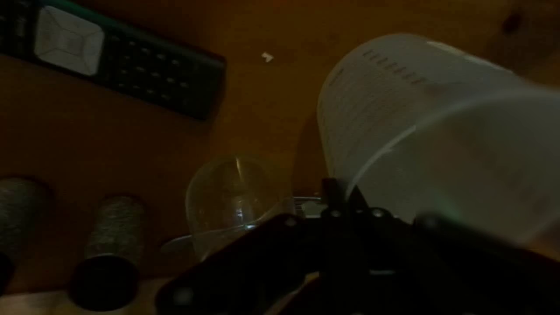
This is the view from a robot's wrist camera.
> In this picture, how far from the camera is the point at 212,167? I need it in centimeters. No need to be exact. Leave out the unit.
31
> In this picture, how far from the camera is the point at 106,12? I need it in centimeters. No need to be exact. Leave out the unit.
22
> In this picture, how far from the camera is the point at 312,27? I need it in centimeters. No need to be exact. Leave out the unit.
26
> In this picture, how far from the camera is the point at 101,186? I need it in centimeters. No need to be exact. Leave out the unit.
29
> In this picture, how far from the camera is the point at 207,107? I need it in centimeters. No need to be exact. Leave out the unit.
25
> In this picture, how far from the camera is the point at 316,194? I need it in centimeters. No need to be exact. Leave out the unit.
36
> The point at 212,167 and the point at 106,12: distance? I need it in centimeters. No need to be exact. Leave out the unit.
15
> Find the real distance, not the image one, between the point at 207,107 and the point at 81,15. I need it in centimeters. No need to be exact. Leave out the unit.
10
